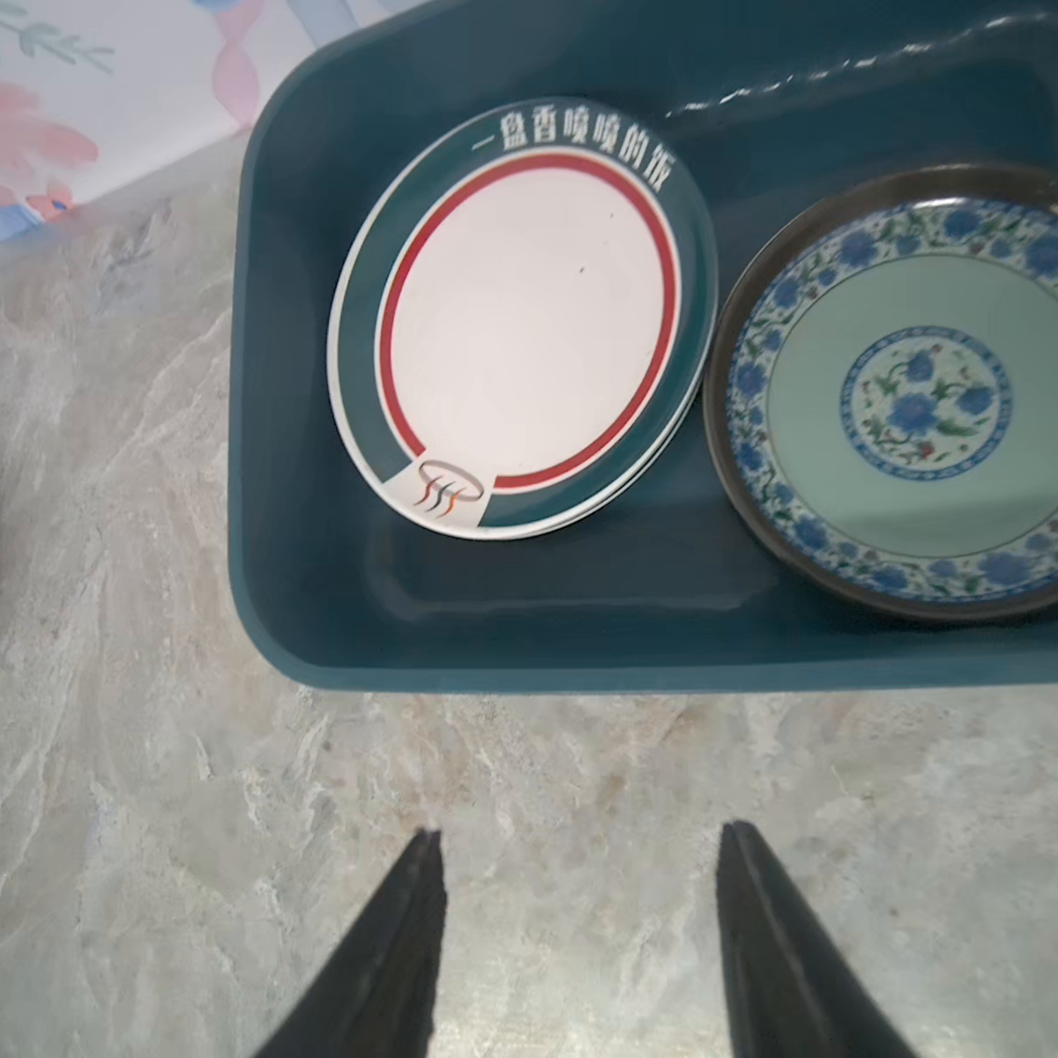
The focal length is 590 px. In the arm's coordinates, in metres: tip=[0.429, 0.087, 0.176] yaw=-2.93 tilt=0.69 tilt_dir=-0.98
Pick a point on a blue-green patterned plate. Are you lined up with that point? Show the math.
Blue-green patterned plate: at (953, 392)
Where the gripper would land if lowered vertically: (689, 729)
Gap right in the image ≈ 0.100 m
Gap up in the image ≈ 0.118 m
Image right, in the arm's axes = (cos(yaw), sin(yaw)) = (cos(-2.93), sin(-2.93)) = (-0.978, -0.210)
Image up, in the arm's axes = (-sin(yaw), cos(yaw)) = (0.210, -0.978)
Move = gap right × image right + gap up × image up = 0.100 × (-0.978, -0.210) + 0.118 × (0.210, -0.978) = (-0.073, -0.136) m
Target = tip + move = (0.429, 0.087) + (-0.073, -0.136) = (0.356, -0.049) m
Distance to move = √((-0.073)² + (-0.136)²) = 0.154 m
Lined up (within 0.02 m)? 0.154 ≥ 0.02, so no
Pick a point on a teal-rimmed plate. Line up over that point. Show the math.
Teal-rimmed plate: at (525, 321)
Where the gripper would land if lowered vertically: (689, 729)
Gap right in the image ≈ -0.063 m
Gap up in the image ≈ 0.162 m
Image right, in the arm's axes = (cos(yaw), sin(yaw)) = (cos(-2.93), sin(-2.93)) = (-0.978, -0.210)
Image up, in the arm's axes = (-sin(yaw), cos(yaw)) = (0.210, -0.978)
Move = gap right × image right + gap up × image up = -0.063 × (-0.978, -0.210) + 0.162 × (0.210, -0.978) = (0.096, -0.145) m
Target = tip + move = (0.429, 0.087) + (0.096, -0.145) = (0.525, -0.058) m
Distance to move = √(0.096² + (-0.145)²) = 0.174 m
Lined up already (within 0.02 m)? 0.174 ≥ 0.02, so no
